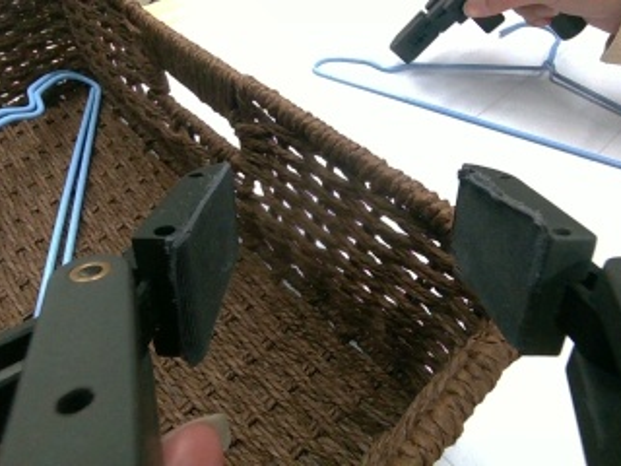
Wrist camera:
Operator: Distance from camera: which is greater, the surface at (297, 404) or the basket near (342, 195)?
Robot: the surface at (297, 404)
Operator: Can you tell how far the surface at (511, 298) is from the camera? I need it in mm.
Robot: 86 millimetres
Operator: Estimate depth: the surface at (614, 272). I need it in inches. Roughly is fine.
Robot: 3 inches
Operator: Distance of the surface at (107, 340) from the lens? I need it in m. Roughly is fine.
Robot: 0.06 metres
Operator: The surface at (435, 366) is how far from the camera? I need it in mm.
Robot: 180 millimetres
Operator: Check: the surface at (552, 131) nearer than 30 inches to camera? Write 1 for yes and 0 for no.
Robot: 1
